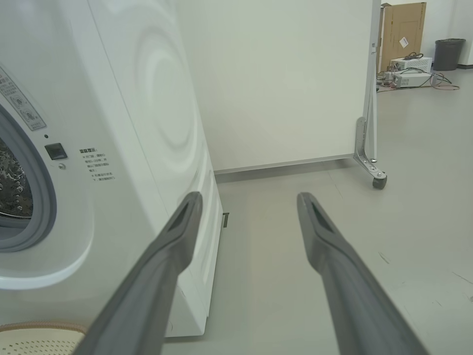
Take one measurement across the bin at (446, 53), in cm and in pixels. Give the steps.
Physical size: about 39.1 cm
Endpoints: (434, 52), (460, 56)
Size in the image = sqrt((460 - 434)^2 + (56 - 52)^2) = 26 px
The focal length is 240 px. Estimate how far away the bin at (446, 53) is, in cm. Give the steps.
Depth = focal length * physical size / size in the image = 240 * 39.1 / 26 = 360.9 cm
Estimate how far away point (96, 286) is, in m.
0.444
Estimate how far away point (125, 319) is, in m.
0.058
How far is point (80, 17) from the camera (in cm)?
25.3
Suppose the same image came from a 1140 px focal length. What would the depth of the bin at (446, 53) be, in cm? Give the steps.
Depth = focal length * physical size / size in the image = 1140 * 39.1 / 26 = 1714.4 cm
